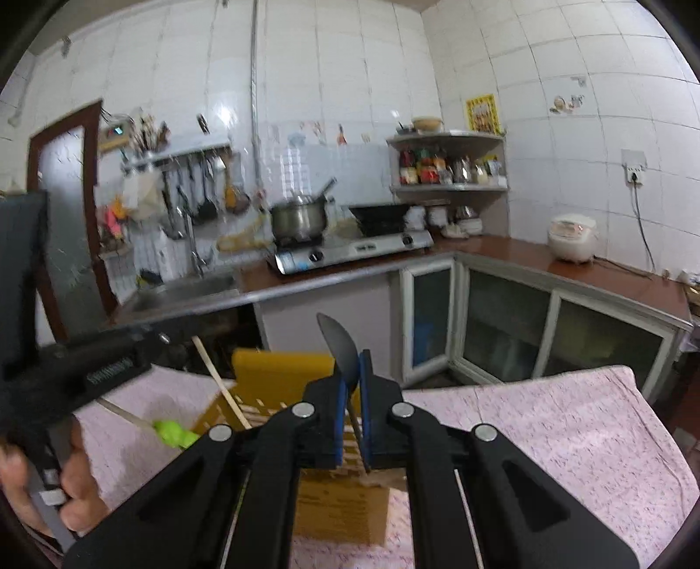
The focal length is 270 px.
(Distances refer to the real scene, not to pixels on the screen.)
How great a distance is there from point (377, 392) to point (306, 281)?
2.715 feet

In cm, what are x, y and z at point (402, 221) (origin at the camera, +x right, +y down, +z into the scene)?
(24.3, -30.7, 121.9)

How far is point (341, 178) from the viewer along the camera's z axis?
1.458 metres

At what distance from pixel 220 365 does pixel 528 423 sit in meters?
1.263

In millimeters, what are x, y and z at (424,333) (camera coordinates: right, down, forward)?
(354, 221, 1256)

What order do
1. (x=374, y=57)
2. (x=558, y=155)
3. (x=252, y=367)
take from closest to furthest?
(x=252, y=367) < (x=558, y=155) < (x=374, y=57)

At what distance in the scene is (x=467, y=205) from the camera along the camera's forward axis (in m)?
1.621

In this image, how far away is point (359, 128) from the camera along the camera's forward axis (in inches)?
55.78

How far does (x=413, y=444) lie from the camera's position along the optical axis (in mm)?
64

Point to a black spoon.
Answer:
[336,343]

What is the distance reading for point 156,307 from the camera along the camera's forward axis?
2.561 ft

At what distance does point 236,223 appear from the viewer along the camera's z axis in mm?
1248

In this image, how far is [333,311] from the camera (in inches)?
41.80

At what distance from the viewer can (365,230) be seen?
1.253 m

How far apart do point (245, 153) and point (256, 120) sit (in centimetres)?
18.9

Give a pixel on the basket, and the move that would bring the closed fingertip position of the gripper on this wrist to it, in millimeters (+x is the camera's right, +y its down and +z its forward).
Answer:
[279, 371], offset (-55, 27, 63)

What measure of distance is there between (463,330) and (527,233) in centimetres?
71.6

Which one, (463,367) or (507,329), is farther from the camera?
(463,367)

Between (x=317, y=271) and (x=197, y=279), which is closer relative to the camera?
(x=317, y=271)
